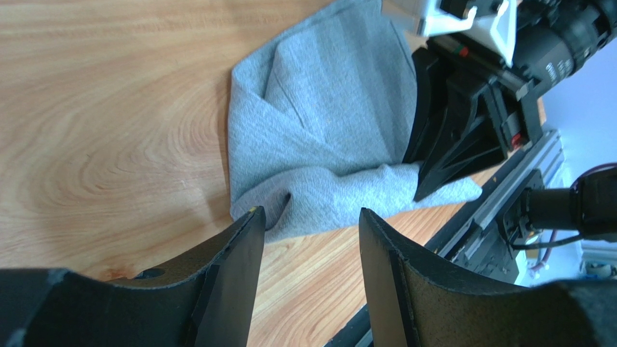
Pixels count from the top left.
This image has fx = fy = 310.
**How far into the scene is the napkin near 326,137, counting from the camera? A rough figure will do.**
0.24 m.

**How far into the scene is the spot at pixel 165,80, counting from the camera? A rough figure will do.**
0.17 m.

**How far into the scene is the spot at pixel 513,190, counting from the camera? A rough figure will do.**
0.48 m.

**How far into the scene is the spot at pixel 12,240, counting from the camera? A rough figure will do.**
0.13 m.

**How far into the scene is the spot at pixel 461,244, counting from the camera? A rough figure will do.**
0.37 m.

